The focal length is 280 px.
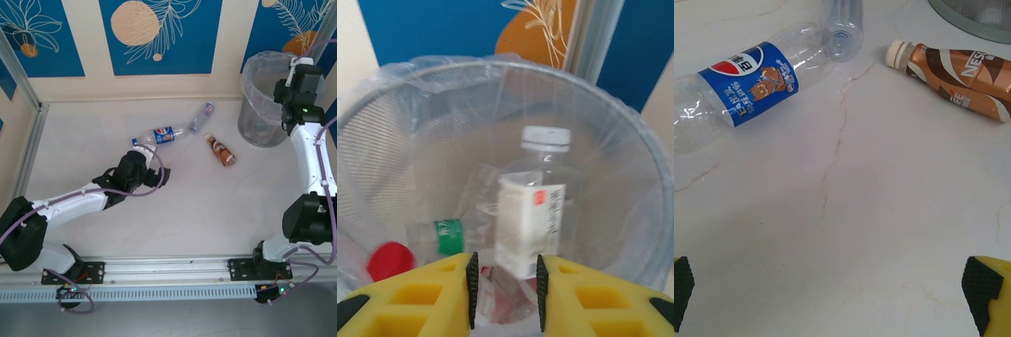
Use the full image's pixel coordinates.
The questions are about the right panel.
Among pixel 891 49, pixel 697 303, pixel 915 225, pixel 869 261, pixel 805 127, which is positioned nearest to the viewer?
pixel 697 303

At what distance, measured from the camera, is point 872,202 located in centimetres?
25.6

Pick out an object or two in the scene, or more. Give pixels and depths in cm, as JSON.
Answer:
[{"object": "table", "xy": [842, 232], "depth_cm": 23.8}]

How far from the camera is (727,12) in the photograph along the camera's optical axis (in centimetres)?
36.8

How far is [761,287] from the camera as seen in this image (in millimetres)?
206

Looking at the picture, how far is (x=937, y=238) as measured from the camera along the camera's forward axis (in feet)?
0.813

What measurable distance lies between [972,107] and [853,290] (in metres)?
0.235

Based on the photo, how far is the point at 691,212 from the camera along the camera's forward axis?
8.88 inches

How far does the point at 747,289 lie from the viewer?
0.204 metres

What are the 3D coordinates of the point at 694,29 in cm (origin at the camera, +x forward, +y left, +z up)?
(34.2, 19.2, 18.1)

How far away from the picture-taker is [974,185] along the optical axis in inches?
11.10

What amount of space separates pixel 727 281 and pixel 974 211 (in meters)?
0.225

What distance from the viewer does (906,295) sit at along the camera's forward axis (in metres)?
0.220

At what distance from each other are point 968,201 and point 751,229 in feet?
0.664

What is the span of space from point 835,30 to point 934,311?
11.51 inches

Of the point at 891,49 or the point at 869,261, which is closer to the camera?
the point at 869,261

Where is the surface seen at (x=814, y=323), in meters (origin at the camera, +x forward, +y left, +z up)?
(0.200, 0.020, -0.113)
